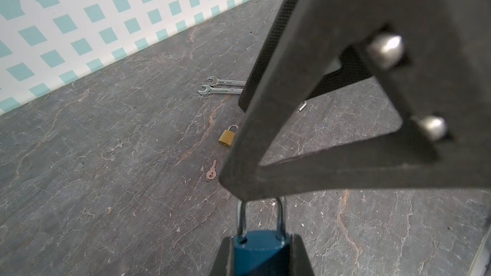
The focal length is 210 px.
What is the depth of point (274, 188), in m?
0.074
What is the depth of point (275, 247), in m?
0.088
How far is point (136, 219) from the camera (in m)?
0.306
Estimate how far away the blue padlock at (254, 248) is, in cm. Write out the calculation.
Real size ≈ 2.3 cm
Endpoints: (234, 249), (289, 247)
Size in the image = sqrt((289 - 234)^2 + (249 - 247)^2) = 55 px
Depth = focal length * real size / size in the image = 210 * 2.3 / 55 = 8.8 cm
